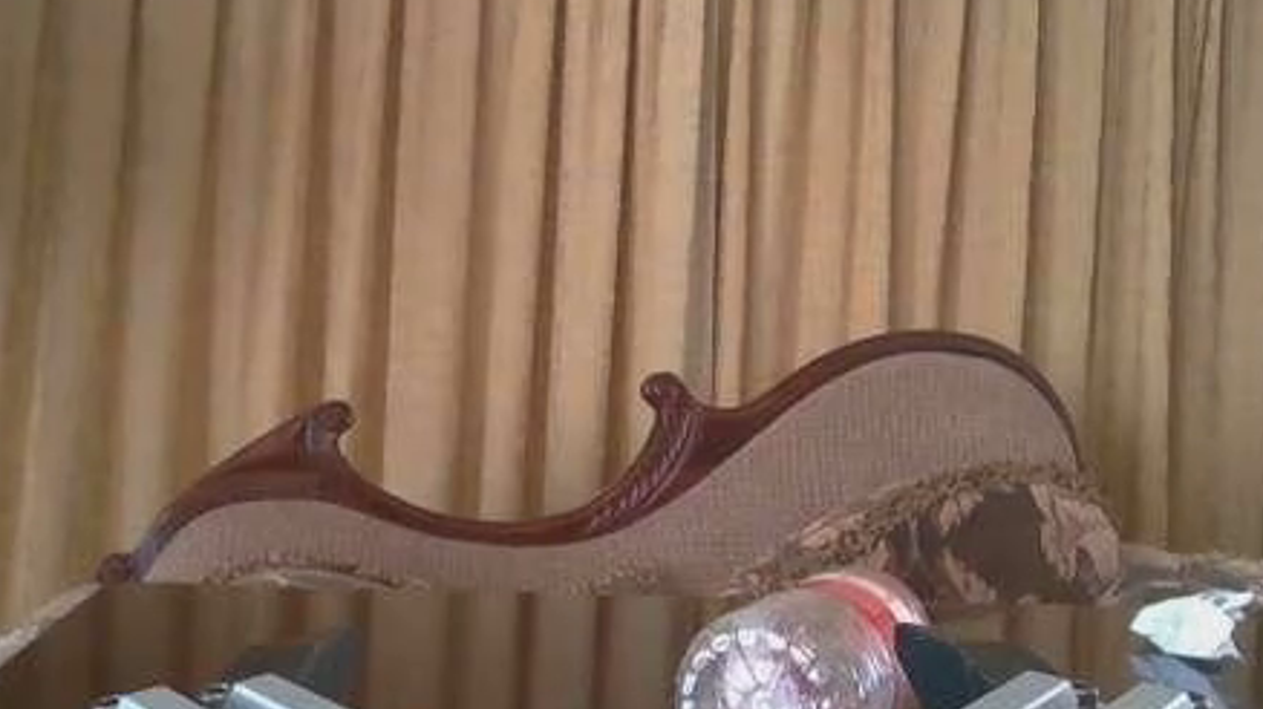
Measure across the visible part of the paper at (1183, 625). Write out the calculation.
Actual size ≈ 6.1 cm
Edges: (1131, 625), (1235, 625)
Apparent size = 1235 − 1131 = 104 px
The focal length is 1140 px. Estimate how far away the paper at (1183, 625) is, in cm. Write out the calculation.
Distance from the camera = focal length × actual size ÷ apparent size = 1140 × 6.1 ÷ 104 = 66.9 cm
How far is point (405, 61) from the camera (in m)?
2.40
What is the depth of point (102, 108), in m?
2.28
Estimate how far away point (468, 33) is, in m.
2.42
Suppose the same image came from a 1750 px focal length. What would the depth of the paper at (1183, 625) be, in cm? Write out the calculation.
Distance from the camera = focal length × actual size ÷ apparent size = 1750 × 6.1 ÷ 104 = 102.6 cm
